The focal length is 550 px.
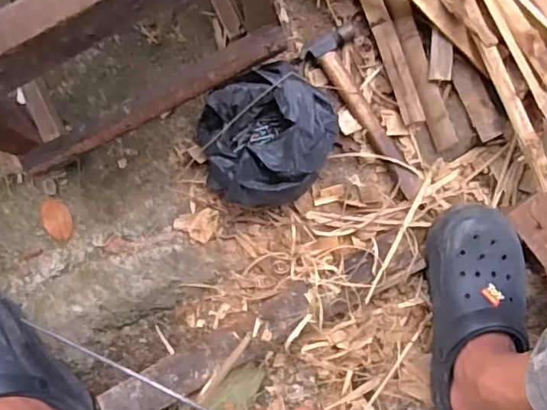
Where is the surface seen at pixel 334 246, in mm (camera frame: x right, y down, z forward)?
(81, 56, 720)

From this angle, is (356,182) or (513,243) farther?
(356,182)

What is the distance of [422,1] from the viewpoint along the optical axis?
67.8 centimetres

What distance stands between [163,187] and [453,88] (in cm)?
40.6

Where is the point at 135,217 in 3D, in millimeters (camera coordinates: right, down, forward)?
(-186, 19, 759)

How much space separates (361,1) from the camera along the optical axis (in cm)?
74.7

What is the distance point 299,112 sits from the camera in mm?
696

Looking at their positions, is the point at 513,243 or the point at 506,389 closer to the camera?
the point at 506,389

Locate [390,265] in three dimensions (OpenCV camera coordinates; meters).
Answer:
(0.150, 0.077, 0.689)

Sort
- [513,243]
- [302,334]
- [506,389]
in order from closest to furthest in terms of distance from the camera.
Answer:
[506,389] → [513,243] → [302,334]

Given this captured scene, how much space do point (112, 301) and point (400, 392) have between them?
0.402 metres

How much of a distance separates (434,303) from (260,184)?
0.869 feet

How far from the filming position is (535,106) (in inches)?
26.54

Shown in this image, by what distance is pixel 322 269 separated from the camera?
683 mm

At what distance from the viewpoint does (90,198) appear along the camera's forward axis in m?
0.773

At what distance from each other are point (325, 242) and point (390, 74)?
233 millimetres

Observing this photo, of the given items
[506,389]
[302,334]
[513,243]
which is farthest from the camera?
[302,334]

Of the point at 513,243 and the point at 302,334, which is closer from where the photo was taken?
the point at 513,243

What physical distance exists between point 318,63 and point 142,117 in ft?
0.789

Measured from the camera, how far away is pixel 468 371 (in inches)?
23.85

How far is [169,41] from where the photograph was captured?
0.795 metres

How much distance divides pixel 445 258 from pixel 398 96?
0.712 ft

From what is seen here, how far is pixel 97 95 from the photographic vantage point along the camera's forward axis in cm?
79.4
